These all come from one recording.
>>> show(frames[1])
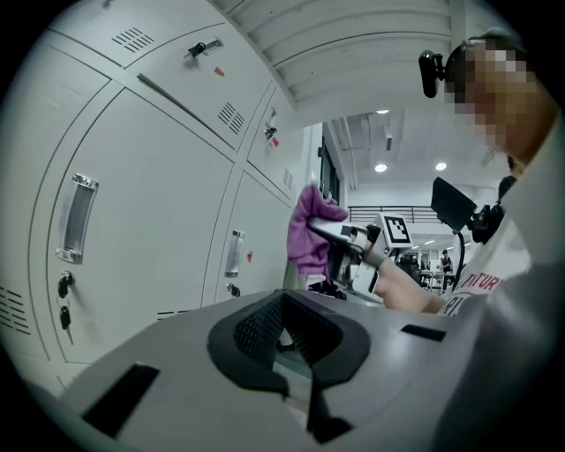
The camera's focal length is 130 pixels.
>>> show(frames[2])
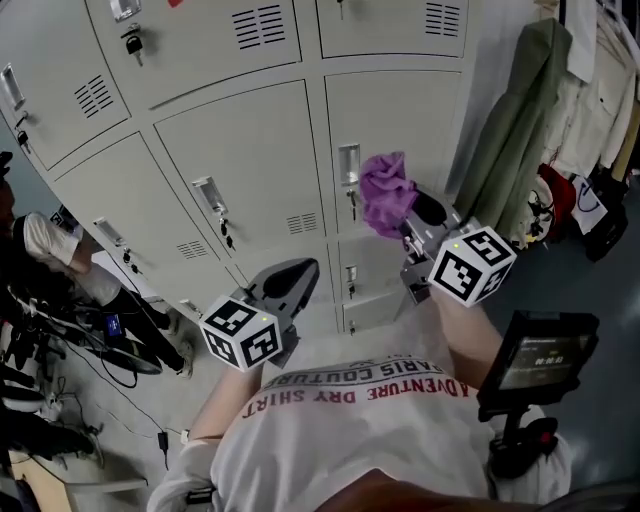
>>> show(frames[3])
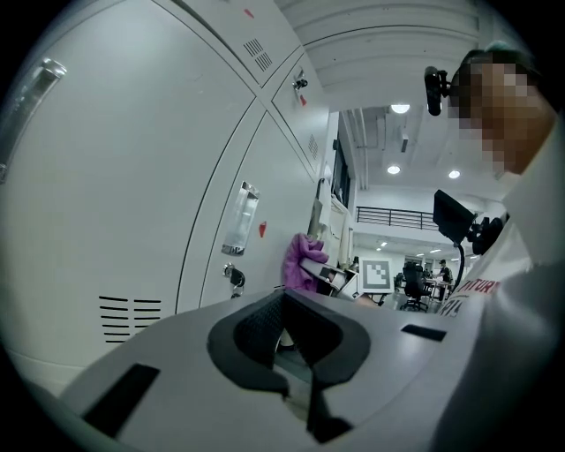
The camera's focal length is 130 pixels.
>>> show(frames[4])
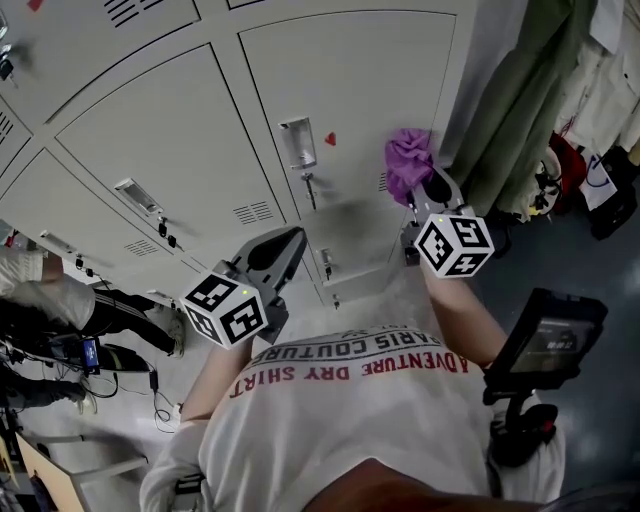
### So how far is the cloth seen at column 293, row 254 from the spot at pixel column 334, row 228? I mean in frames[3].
98.4cm

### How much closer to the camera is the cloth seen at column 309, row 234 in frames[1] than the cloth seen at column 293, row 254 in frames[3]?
7.2cm

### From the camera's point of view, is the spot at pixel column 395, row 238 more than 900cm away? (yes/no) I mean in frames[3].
No

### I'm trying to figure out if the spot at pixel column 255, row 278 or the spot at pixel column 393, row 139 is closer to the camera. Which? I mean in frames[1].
The spot at pixel column 255, row 278

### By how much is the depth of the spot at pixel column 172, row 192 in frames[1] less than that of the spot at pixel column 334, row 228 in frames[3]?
99.1cm

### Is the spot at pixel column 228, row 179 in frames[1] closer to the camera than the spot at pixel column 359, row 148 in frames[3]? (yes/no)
Yes

